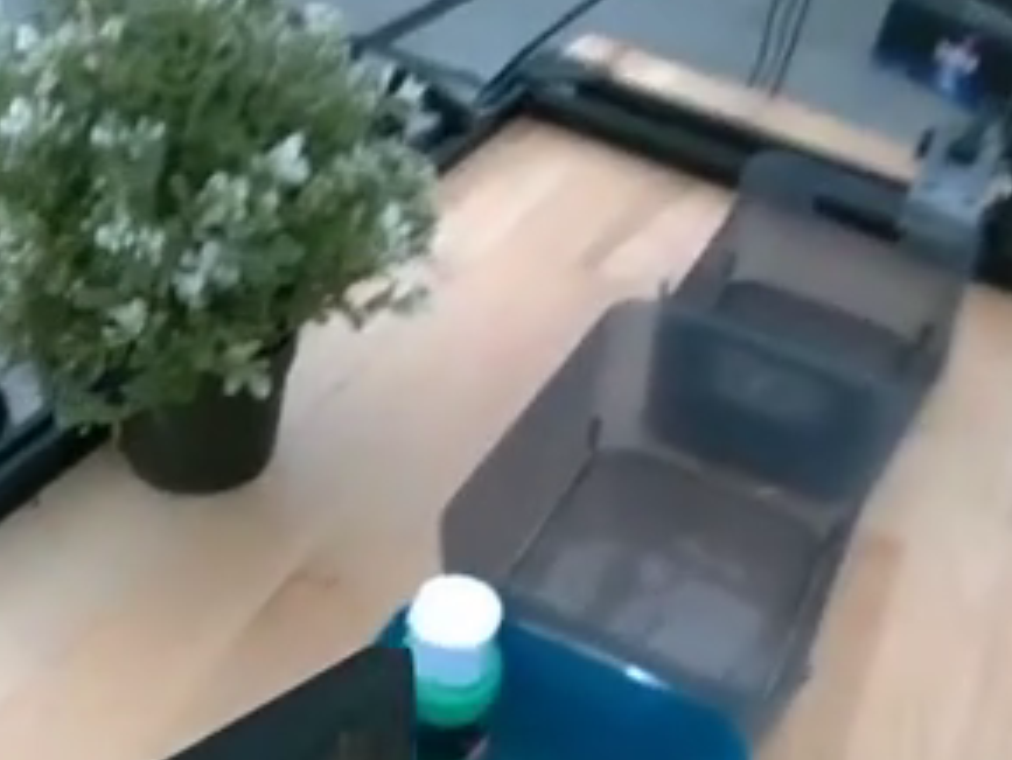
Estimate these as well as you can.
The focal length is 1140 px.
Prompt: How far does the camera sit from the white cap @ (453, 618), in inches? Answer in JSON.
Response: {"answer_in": 13}

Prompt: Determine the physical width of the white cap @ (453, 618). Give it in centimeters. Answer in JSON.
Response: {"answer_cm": 3}

